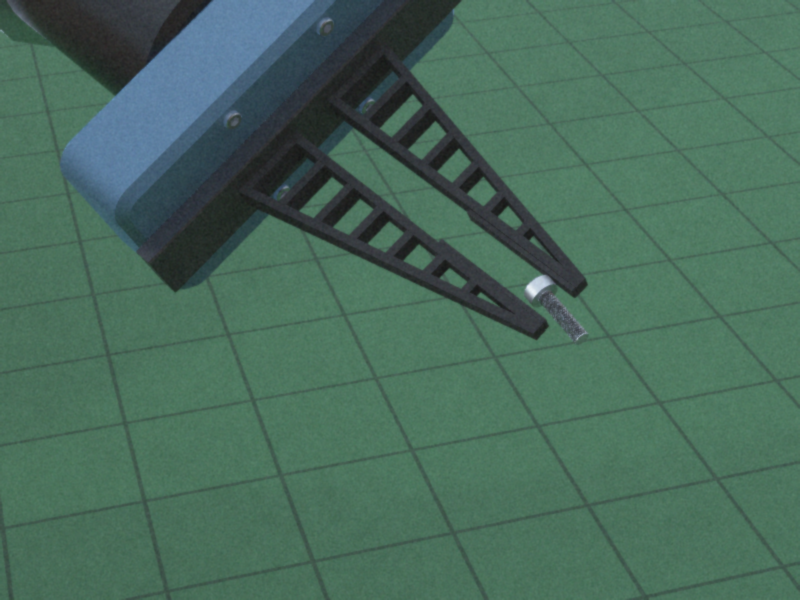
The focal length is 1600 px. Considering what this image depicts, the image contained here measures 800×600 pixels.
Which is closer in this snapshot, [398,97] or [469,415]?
[398,97]

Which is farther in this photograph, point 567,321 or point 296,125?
point 296,125

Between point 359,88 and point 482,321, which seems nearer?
point 359,88

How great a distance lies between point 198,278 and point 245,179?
0.04 m

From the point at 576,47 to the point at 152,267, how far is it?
1.918ft

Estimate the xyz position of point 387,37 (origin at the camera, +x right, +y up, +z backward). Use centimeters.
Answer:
(-0.3, 6.9, -42.0)

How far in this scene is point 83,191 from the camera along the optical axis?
15.95 inches

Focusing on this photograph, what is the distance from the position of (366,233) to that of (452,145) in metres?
0.03

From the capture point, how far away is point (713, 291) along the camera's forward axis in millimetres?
707

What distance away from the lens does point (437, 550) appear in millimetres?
562

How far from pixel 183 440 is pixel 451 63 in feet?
1.26

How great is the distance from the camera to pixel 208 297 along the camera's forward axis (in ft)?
2.33

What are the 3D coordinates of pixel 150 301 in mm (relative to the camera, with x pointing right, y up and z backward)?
(-111, -1, -709)

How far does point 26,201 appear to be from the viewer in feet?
2.60

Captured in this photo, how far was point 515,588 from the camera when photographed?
544 mm

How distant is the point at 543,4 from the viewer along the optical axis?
1.01 meters

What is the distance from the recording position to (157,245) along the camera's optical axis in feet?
1.33
